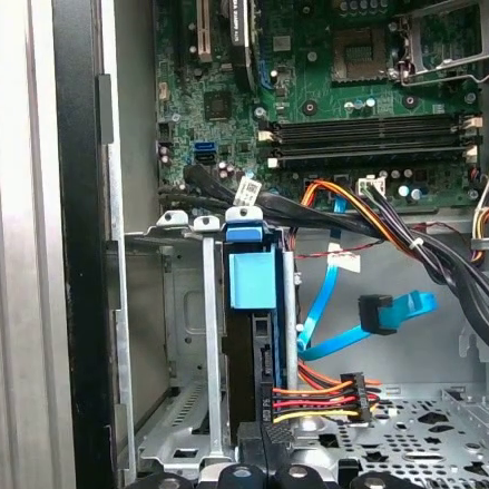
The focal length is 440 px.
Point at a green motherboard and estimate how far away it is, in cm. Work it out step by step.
Pixel: (323, 94)
Endpoints: (157, 105), (478, 105)
Size in the image = 478 − 157 = 321 px
Actual size ≈ 24.4 cm
Depth = focal length × actual size / size in the image = 440 × 24.4 / 321 = 33.4 cm
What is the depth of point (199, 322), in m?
0.369
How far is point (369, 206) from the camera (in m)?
0.286
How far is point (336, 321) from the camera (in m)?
0.360
